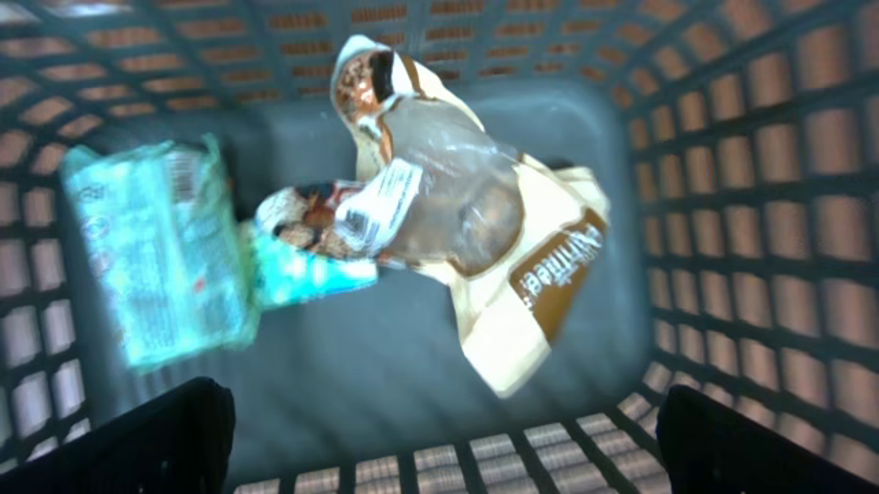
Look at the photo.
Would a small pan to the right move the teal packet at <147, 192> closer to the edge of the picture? yes
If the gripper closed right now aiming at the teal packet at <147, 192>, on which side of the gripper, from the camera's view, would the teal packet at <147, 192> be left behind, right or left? left
